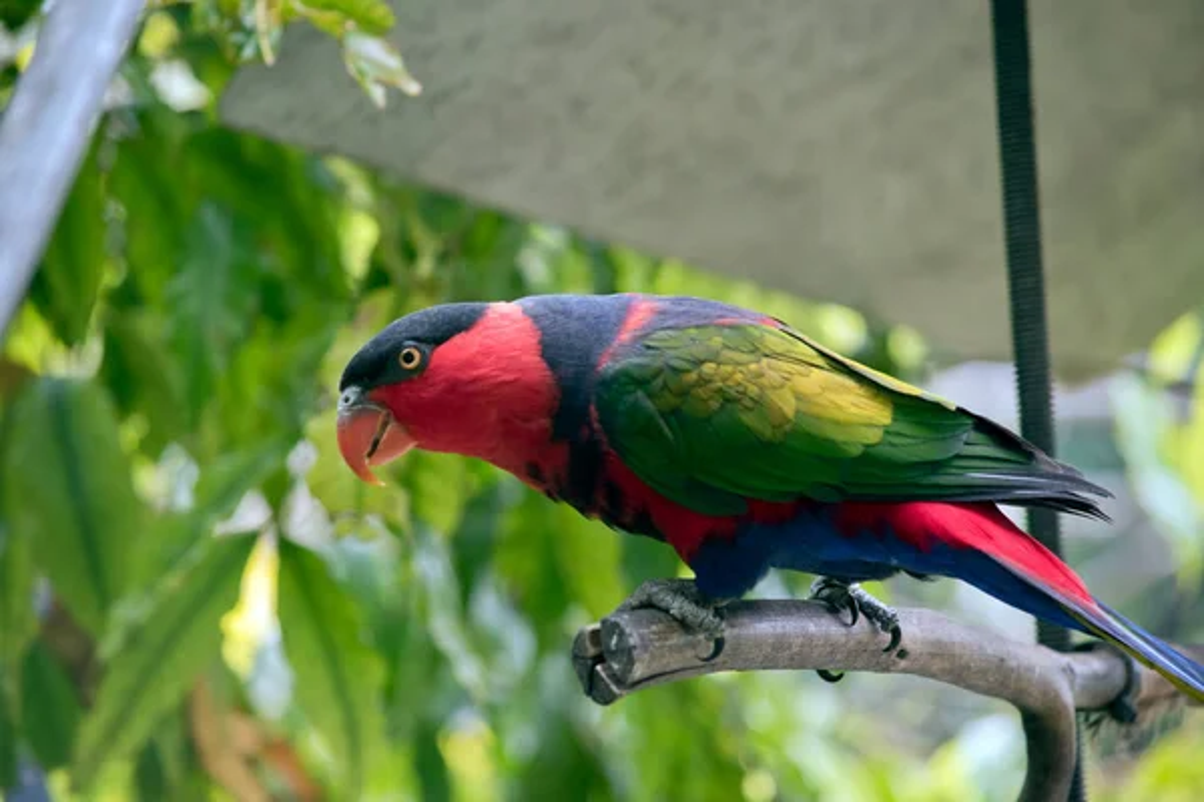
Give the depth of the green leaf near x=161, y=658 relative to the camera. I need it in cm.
89
